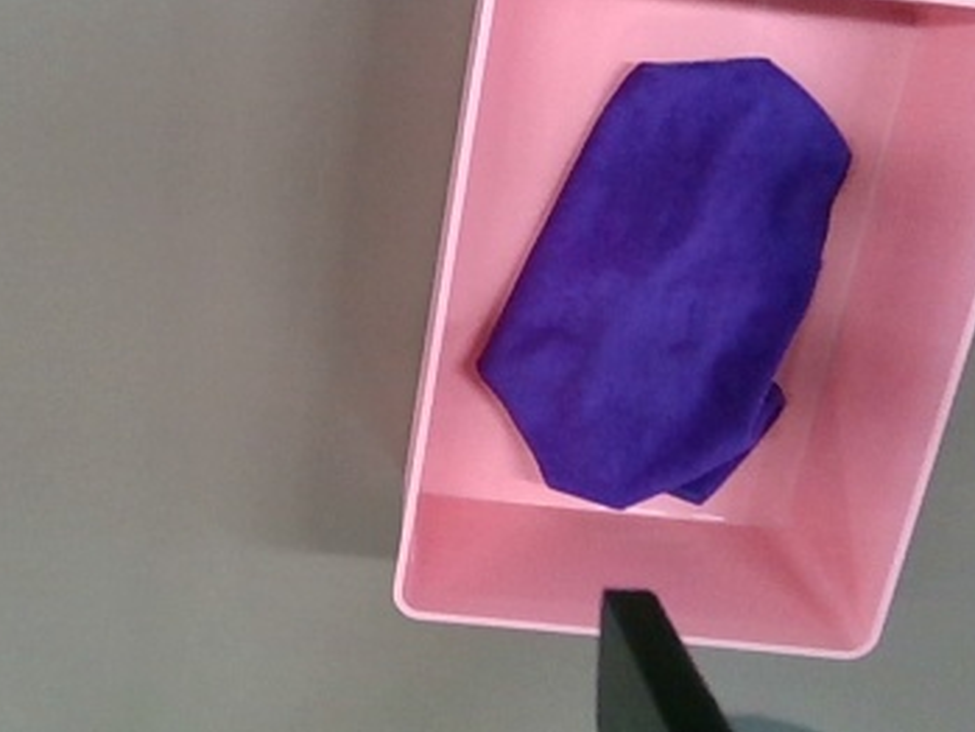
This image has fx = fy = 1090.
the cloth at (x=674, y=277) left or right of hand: right
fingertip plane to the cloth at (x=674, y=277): 16 in
